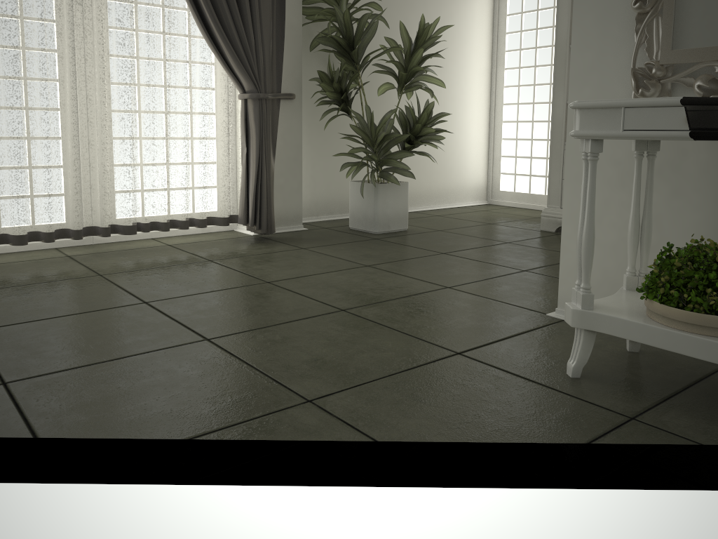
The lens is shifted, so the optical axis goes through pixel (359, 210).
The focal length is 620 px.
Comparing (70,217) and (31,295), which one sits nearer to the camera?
(31,295)

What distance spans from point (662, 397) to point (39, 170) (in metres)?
3.14

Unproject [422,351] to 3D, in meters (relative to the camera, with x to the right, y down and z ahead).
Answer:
(0.21, 0.46, 2.02)

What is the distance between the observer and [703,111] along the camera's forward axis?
5.79 ft

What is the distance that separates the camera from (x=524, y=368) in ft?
6.19

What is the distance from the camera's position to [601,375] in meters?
1.84

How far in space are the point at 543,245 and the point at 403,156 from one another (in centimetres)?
110

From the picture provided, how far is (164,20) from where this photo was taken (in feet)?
12.0

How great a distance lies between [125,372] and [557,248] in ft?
9.26

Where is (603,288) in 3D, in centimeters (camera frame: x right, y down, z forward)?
(90, 29, 228)

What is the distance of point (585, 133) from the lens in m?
1.72

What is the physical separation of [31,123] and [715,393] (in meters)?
3.34

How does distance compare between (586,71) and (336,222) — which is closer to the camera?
(586,71)

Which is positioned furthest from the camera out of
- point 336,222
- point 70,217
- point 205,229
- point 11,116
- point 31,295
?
point 336,222

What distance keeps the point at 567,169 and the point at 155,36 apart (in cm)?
257

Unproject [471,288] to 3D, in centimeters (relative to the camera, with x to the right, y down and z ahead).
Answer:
(52, 36, 286)

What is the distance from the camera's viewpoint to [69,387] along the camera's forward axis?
172cm

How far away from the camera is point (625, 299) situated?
190 centimetres

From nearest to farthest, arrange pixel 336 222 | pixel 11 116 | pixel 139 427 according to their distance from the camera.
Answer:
pixel 139 427, pixel 11 116, pixel 336 222

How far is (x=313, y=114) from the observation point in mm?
4858

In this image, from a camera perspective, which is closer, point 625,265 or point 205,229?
point 625,265

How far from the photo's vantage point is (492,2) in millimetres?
6043

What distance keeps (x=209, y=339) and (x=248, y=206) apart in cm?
191
